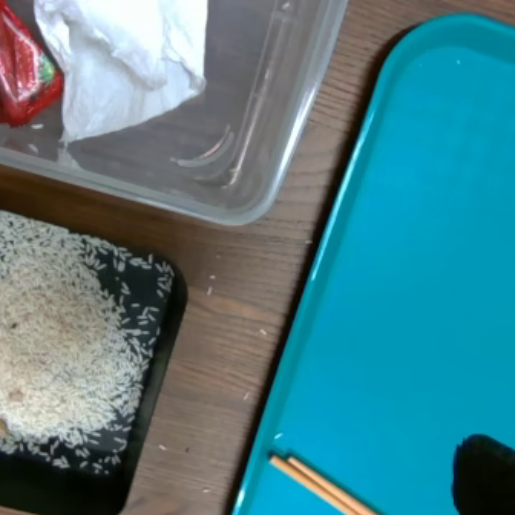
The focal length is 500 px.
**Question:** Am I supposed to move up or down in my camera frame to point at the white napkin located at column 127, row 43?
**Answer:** Up

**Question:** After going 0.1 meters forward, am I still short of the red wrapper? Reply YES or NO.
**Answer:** YES

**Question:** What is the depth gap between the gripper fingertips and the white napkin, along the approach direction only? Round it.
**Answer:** Roughly 0.22 meters

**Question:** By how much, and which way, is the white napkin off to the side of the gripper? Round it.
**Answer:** 0.05 meters left

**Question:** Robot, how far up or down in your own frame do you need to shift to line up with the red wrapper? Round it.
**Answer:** 0.05 meters up

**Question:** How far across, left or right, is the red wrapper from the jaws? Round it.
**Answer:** 0.11 meters left

